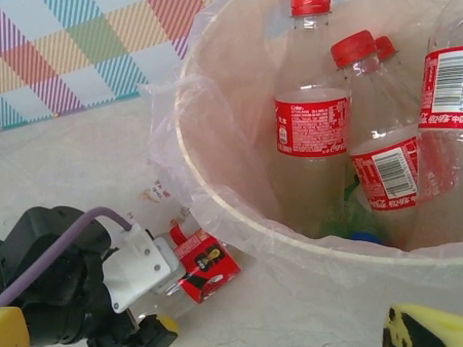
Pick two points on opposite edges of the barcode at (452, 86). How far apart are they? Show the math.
True size ≈ 3.4 cm
Endpoints: (449, 112), (457, 51)
Apparent size = √((457 − 449)² + (112 − 51)²) = 62 px
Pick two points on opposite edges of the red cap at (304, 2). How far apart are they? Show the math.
True size ≈ 2.8 cm
Endpoints: (291, 4), (329, 0)
Apparent size = √((329 − 291)² + (4 − 0)²) = 38 px
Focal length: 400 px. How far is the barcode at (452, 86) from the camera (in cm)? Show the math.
Depth = focal length × true size / apparent size = 400 × 3.4 / 62 = 21.9 cm
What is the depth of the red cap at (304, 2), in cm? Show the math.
Depth = focal length × true size / apparent size = 400 × 2.8 / 38 = 29.5 cm
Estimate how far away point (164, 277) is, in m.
0.379
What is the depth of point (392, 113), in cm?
30.8
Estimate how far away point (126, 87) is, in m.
0.833
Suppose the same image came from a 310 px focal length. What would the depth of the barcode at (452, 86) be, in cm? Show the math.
Depth = focal length × true size / apparent size = 310 × 3.4 / 62 = 17.0 cm
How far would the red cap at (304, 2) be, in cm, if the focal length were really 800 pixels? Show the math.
Depth = focal length × true size / apparent size = 800 × 2.8 / 38 = 58.9 cm
